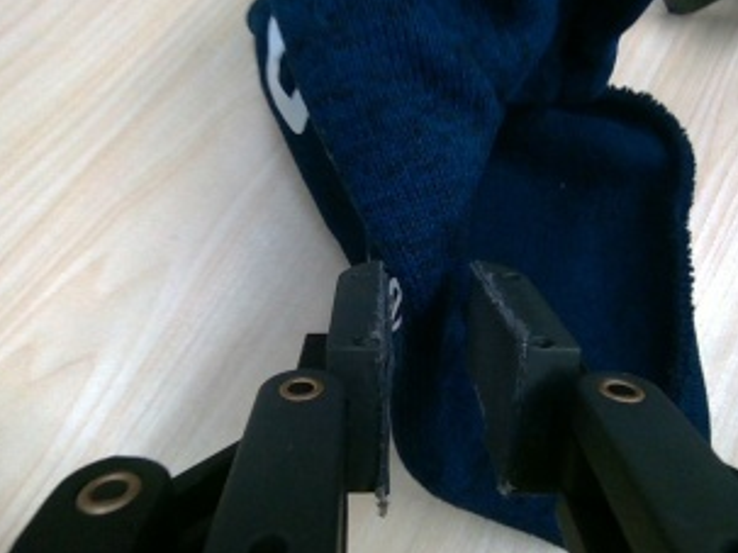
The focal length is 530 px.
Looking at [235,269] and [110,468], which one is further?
[235,269]

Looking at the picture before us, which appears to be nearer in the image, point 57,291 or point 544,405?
point 544,405

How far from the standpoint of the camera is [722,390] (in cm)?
19.7

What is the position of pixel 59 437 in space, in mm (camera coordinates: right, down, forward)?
(-107, 56, 186)

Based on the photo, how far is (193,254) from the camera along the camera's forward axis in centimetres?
20.8

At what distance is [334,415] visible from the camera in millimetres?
67

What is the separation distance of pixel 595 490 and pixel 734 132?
0.234 m

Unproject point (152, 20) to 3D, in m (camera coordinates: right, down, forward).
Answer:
(-0.099, -0.117, 0.243)

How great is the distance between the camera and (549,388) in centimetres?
7.6

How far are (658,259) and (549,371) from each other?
0.518 ft

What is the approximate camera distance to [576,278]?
0.204 m

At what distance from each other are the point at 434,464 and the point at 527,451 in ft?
0.321

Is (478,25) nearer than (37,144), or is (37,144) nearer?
(478,25)

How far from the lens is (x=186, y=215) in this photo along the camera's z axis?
0.698 ft

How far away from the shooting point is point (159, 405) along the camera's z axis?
0.623 ft

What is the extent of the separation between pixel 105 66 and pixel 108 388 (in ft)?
0.463

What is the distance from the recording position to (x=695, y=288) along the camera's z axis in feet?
0.687
